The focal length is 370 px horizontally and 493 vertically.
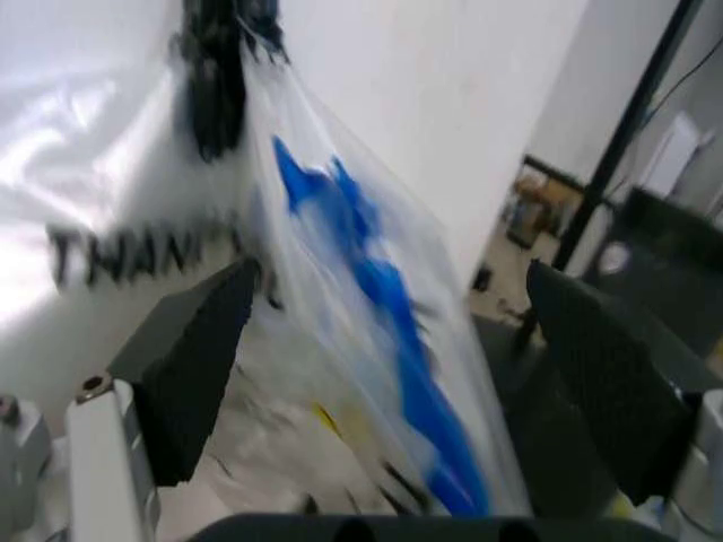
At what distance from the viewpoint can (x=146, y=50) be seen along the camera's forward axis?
0.273 m

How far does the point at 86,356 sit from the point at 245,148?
0.553 feet

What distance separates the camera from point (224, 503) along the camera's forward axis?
441mm

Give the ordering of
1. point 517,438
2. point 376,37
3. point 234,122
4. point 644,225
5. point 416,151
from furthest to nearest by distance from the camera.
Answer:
point 517,438, point 644,225, point 416,151, point 376,37, point 234,122

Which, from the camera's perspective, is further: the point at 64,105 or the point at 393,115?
the point at 393,115

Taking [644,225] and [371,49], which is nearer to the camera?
[371,49]

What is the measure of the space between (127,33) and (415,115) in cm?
29.8

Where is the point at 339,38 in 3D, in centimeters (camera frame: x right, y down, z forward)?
(-1.9, -17.0, 35.4)

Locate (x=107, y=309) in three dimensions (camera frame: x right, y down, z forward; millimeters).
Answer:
(-182, 19, 263)

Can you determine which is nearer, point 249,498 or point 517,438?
point 249,498

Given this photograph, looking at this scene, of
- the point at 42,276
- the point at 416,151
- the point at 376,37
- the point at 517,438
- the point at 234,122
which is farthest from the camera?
the point at 517,438

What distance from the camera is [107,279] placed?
0.256 m

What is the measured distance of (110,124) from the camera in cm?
25.2

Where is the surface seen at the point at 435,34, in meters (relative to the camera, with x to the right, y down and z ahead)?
(0.086, -0.204, 0.414)

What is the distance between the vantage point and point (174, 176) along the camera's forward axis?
0.281 m

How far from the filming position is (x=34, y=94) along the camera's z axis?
24.6cm

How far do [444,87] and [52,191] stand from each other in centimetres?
39.8

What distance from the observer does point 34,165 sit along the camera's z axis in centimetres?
23.2

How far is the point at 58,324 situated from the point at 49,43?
0.463ft

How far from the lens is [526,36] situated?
1.636 ft

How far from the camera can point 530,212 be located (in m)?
2.887

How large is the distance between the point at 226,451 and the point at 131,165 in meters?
0.258

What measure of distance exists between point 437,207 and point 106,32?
40.8 cm
